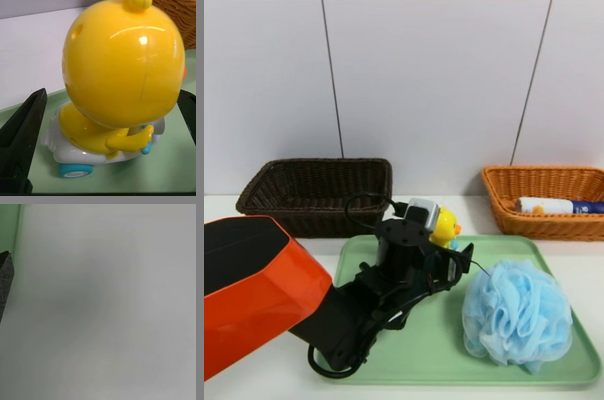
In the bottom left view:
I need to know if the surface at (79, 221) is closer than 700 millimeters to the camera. Yes
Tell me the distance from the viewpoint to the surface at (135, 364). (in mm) 313 millimeters
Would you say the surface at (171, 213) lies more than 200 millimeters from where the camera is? Yes
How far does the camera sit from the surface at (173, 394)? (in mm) 309 millimeters
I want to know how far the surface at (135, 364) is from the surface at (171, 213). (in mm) 148 millimeters
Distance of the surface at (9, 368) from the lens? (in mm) 310 millimeters
